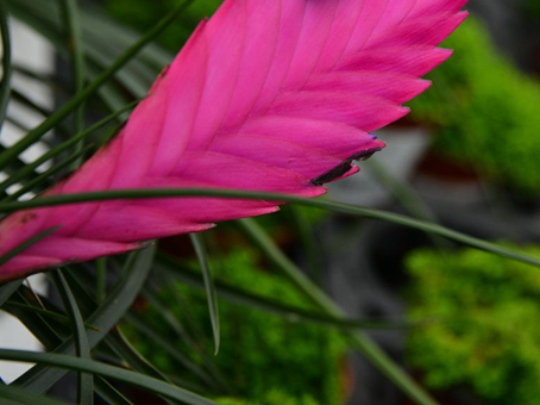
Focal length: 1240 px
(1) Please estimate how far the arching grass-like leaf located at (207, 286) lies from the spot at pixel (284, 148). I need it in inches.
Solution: 2.8 in
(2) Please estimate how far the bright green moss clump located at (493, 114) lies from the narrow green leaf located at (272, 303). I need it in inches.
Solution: 14.6 in
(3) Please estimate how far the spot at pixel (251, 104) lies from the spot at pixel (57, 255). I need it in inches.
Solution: 2.3 in
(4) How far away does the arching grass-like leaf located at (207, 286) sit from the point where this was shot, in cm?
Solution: 34.6 cm
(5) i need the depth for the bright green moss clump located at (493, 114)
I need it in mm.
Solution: 740 mm
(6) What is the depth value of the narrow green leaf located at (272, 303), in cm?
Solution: 39.4 cm
